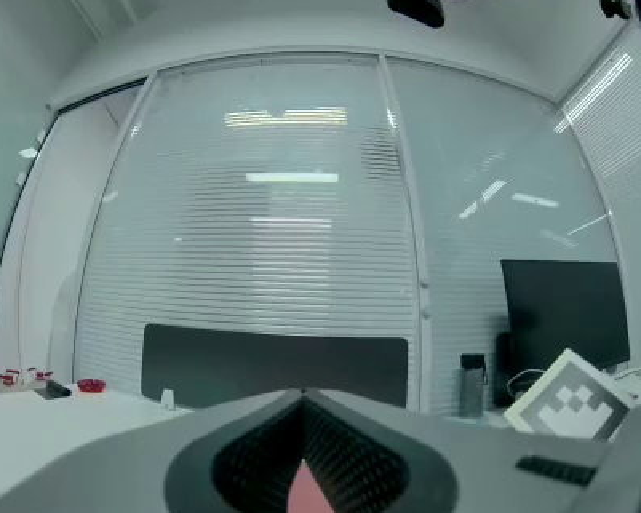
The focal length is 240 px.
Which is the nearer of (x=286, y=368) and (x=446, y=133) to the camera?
(x=286, y=368)

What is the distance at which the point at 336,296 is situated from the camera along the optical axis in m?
0.70

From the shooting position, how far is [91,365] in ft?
1.87

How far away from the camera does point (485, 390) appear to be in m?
0.61

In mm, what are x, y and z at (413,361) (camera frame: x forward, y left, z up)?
(643, -274, -302)

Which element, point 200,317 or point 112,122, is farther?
point 112,122

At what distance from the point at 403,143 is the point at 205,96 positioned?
915mm

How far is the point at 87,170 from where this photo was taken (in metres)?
0.94

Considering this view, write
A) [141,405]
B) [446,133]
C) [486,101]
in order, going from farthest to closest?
[486,101] > [446,133] > [141,405]

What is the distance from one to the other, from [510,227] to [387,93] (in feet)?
2.53

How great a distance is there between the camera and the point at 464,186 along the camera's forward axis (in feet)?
2.77

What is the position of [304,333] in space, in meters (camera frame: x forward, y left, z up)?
(0.660, 0.044, -0.219)

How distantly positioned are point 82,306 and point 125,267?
24.3cm

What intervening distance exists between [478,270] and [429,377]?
39.2 cm

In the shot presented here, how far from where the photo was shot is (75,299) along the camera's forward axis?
2.059 feet

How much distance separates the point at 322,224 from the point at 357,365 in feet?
1.43

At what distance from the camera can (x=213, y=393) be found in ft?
1.85

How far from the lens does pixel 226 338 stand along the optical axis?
0.61m

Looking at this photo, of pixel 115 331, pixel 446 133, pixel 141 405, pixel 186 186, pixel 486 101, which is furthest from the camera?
pixel 486 101

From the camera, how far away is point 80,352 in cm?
57.8

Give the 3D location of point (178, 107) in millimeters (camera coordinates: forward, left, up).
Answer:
(934, 652, 719)

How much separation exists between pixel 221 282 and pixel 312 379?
394 millimetres

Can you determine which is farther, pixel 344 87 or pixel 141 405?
pixel 344 87
